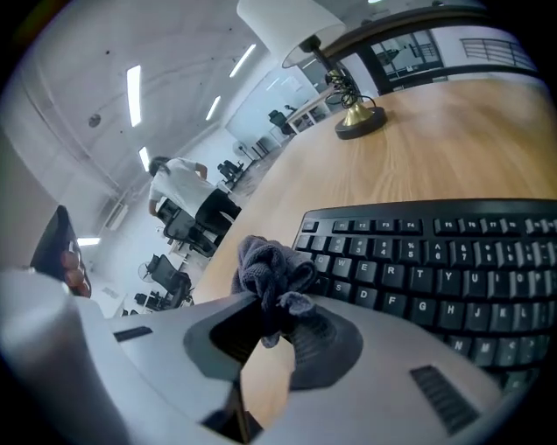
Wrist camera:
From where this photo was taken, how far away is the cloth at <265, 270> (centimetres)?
The depth is 7.8 centimetres.
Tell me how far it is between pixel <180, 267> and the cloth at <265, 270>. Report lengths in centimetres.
That's roughly 535.7 centimetres.
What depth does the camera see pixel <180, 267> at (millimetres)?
Roughly 3900 millimetres.
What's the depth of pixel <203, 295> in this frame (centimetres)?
26.0 centimetres, roughly.
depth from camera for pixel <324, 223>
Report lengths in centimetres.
Close to 13.3 centimetres.
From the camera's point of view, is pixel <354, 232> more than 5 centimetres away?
yes
